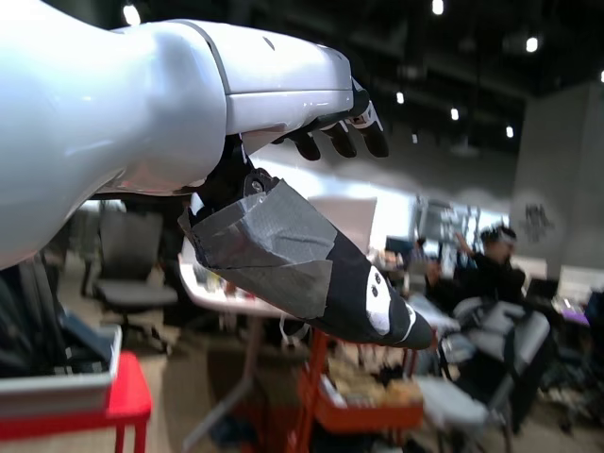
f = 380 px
Prompt: How far does the spot at pixel 189,345 lie from the point of view of this shot? (Unit: meters)
Response: 2.68 m.

Prompt: Depth check: which is nearer the camera, the spot at pixel 126,220 or the spot at pixel 81,395?
Response: The spot at pixel 81,395.

Prompt: Depth-wise, the spot at pixel 226,325 or the spot at pixel 254,431: which comes first?
Response: The spot at pixel 254,431.

Prompt: What is the direct line distance between the spot at pixel 189,345 and the spot at pixel 254,431? (Unit: meters)
Response: 1.14 m.

Prompt: What's the distance to the spot at pixel 322,401 from the camera position? (Unit: meters)
Response: 1.20 m.

Prompt: Estimate the true distance between the spot at pixel 126,220 and the spot at pixel 322,401. (Unit: meters)
Response: 1.98 m.

Prompt: Tell me how far into the scene the spot at pixel 235,361 sits, measured from the camera. (Unit: meters)
Response: 2.54 m.

